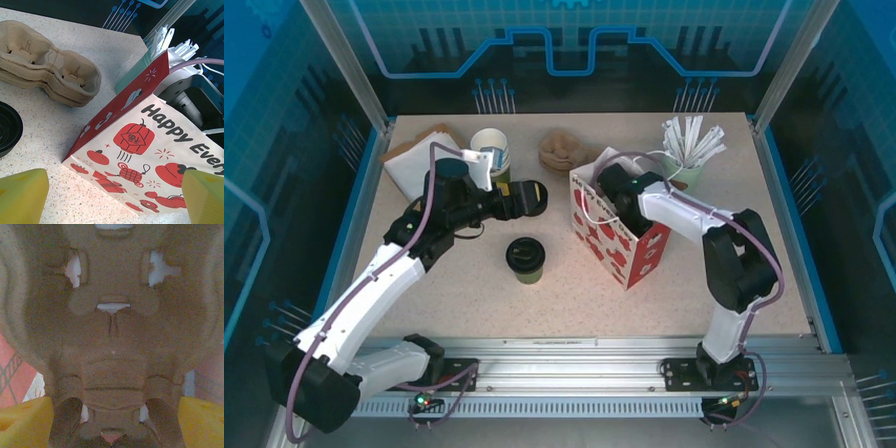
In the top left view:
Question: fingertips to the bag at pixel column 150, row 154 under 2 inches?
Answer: no

